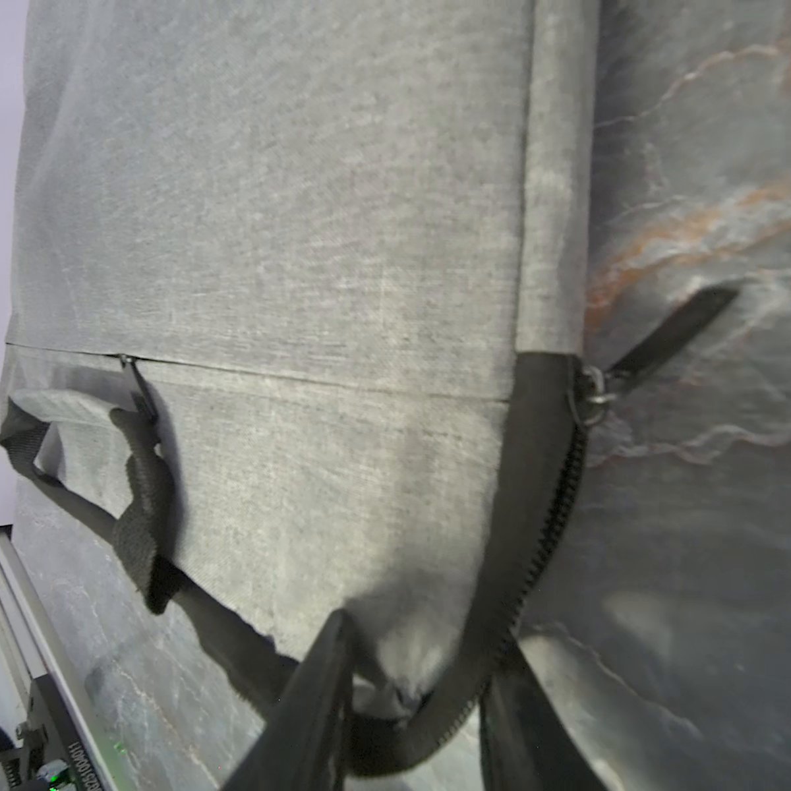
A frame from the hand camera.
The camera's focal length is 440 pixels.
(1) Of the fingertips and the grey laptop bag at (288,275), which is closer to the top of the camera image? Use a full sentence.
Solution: The grey laptop bag at (288,275) is nearer the top of the camera image than the fingertips.
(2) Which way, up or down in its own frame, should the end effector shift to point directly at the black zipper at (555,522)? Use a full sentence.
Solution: For pointing at the black zipper at (555,522), the required vertical shift in the end effector's frame is up.
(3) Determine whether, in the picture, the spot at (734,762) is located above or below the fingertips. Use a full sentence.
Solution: The spot at (734,762) appears below the fingertips in the picture.
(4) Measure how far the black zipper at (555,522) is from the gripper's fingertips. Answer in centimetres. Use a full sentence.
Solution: The gap from the gripper tips to the black zipper at (555,522) is around 4.0 cm.
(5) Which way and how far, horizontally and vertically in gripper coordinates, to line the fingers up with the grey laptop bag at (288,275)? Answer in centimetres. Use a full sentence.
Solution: The in-plane displacement from the gripper axis to the grey laptop bag at (288,275) amounts to 2.8 cm to the left and 6.4 cm up.
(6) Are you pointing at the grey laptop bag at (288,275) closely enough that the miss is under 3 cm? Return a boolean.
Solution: False
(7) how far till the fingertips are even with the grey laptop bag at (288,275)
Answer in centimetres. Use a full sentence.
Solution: Moving straight along its axis, the tool tip reaches the level of the grey laptop bag at (288,275) after 4.1 cm.
